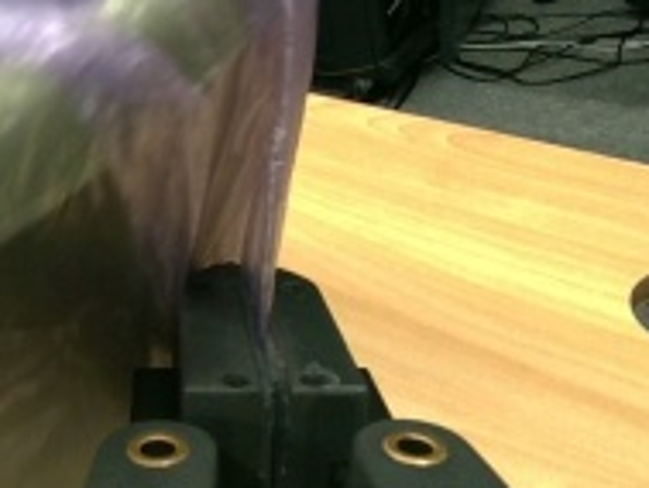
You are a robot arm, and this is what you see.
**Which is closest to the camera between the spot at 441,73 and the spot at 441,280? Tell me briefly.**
The spot at 441,280, it seems.

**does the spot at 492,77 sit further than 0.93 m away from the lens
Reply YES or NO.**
YES.

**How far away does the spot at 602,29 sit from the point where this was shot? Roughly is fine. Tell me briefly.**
1.9 m.

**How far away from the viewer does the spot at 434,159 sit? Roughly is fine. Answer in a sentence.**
The spot at 434,159 sits about 0.4 m away.

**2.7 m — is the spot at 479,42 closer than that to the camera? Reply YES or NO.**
YES.

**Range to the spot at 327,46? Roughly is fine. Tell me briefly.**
Roughly 1.7 m.

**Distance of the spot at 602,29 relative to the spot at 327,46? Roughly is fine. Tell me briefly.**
Approximately 0.7 m.

